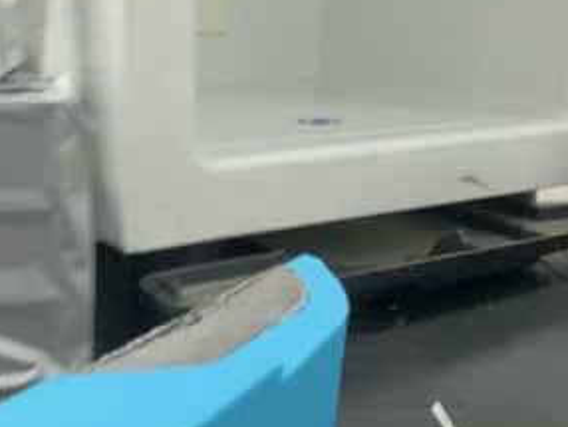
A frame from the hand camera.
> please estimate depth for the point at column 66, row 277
Roughly 32.2 cm.
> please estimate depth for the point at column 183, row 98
Roughly 35.5 cm.
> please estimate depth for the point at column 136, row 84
Roughly 34.1 cm.
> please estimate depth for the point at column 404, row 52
Roughly 63.3 cm.
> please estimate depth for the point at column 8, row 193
Roughly 30.7 cm.
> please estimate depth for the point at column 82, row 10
Roughly 35.6 cm.
